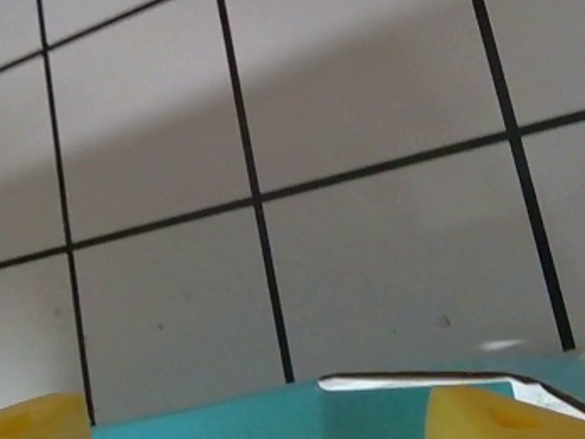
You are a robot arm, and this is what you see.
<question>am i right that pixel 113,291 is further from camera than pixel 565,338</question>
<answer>yes</answer>
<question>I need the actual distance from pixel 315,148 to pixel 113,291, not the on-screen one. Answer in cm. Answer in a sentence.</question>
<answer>The distance from pixel 315,148 to pixel 113,291 is 11.3 cm.</answer>
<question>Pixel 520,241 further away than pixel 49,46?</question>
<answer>no</answer>
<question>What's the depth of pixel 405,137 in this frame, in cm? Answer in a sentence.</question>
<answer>The camera sees pixel 405,137 at a depth of 24.8 cm.</answer>
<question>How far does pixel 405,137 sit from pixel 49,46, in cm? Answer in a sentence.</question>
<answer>Between pixel 49,46 and pixel 405,137, the distance is 18.6 cm.</answer>
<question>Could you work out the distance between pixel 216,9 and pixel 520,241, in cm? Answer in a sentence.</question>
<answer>Taking depth into account, pixel 216,9 and pixel 520,241 are 15.5 cm apart.</answer>
